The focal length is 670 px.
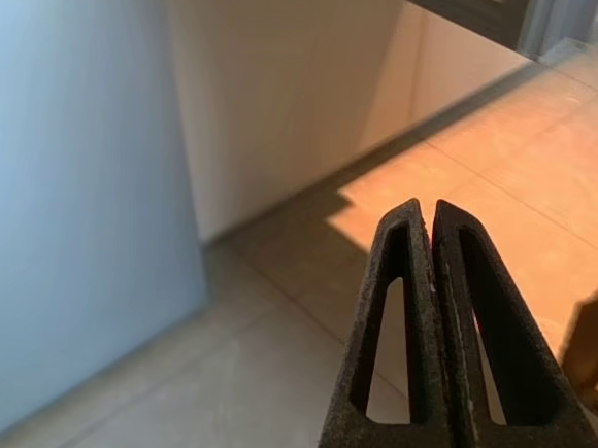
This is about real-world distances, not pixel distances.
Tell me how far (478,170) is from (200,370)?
81.6 cm

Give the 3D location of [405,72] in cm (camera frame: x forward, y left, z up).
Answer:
(140.7, -22.7, 32.6)

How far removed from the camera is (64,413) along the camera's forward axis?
1126 millimetres

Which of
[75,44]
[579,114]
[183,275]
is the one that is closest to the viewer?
[75,44]

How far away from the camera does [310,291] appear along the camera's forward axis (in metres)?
1.304

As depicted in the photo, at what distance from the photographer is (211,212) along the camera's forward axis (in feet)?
4.073

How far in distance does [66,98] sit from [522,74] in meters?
1.327

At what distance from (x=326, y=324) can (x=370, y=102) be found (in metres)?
0.474

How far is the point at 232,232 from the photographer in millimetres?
1409

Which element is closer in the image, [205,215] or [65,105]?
[65,105]

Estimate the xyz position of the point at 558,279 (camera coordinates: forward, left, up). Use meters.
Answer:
(1.330, -0.537, -0.113)

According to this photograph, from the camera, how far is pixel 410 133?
156.4 cm

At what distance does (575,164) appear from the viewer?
62.34 inches

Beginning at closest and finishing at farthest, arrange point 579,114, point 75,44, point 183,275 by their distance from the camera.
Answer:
point 75,44 → point 183,275 → point 579,114

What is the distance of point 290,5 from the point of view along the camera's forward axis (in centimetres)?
109.8

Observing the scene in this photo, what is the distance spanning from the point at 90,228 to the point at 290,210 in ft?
1.839

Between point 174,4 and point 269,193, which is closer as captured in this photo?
point 174,4

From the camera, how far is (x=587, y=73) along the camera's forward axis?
1.868 m

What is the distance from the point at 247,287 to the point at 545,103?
3.296ft

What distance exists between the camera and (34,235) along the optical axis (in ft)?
3.027

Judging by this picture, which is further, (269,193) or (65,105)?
(269,193)

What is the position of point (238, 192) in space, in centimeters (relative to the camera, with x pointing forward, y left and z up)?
(126.1, 11.2, 6.2)

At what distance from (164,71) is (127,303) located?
1.305ft
